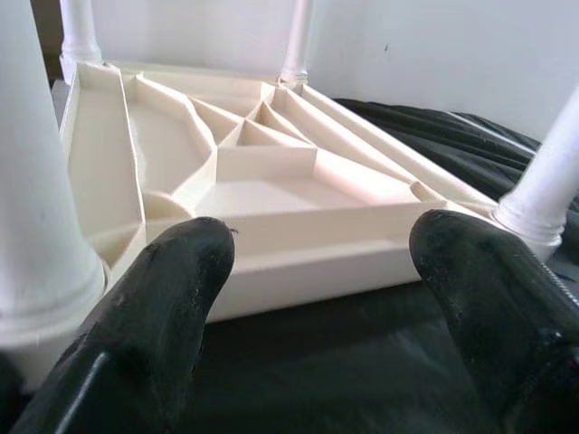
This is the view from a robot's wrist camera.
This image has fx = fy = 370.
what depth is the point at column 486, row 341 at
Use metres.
About 0.070 m.
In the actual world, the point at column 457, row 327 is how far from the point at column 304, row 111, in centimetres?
47.0 cm
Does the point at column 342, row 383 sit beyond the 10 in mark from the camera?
No
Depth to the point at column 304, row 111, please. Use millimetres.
That's 517 mm.
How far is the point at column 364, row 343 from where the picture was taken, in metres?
Its depth is about 0.212 m.
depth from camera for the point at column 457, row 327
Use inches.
Its depth is about 3.1 in.
